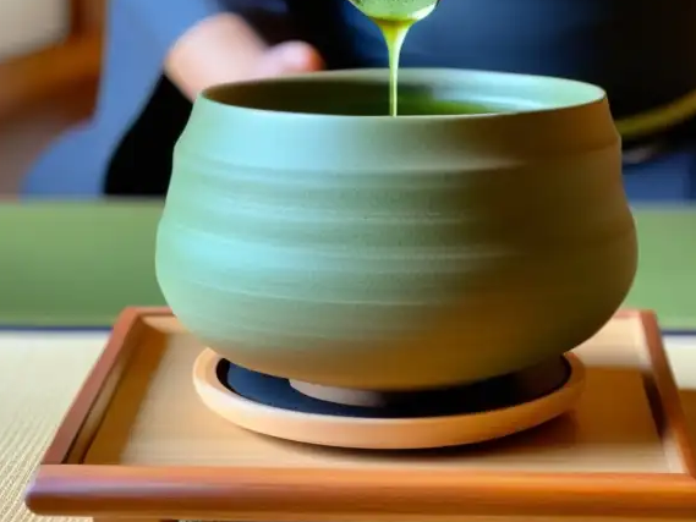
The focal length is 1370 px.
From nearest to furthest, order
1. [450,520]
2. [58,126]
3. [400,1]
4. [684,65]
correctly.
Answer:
1. [450,520]
2. [400,1]
3. [684,65]
4. [58,126]

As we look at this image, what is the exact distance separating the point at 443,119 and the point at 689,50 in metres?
0.89

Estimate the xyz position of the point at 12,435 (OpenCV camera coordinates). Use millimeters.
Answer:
(-152, 79, 627)

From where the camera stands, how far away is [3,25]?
3.60m

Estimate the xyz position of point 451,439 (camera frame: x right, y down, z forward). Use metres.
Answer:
(0.04, 0.07, 0.51)

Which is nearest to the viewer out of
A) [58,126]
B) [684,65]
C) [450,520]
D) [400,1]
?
[450,520]

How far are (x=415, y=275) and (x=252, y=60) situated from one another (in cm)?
77

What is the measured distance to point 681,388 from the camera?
686 mm

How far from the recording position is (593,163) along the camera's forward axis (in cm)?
52

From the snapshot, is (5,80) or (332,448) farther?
(5,80)

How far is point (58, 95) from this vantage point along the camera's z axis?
3733 millimetres

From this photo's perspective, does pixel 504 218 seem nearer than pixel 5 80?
Yes

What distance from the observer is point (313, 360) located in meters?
0.51

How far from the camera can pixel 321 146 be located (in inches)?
19.3

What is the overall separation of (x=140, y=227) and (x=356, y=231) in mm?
584

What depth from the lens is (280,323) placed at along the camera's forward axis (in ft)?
1.66

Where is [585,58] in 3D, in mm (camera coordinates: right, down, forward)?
(225, -193, 1289)

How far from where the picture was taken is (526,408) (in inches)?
20.8

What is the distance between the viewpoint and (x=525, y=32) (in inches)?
50.9

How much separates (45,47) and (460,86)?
3473 mm

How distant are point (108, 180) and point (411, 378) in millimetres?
920

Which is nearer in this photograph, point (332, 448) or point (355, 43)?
point (332, 448)
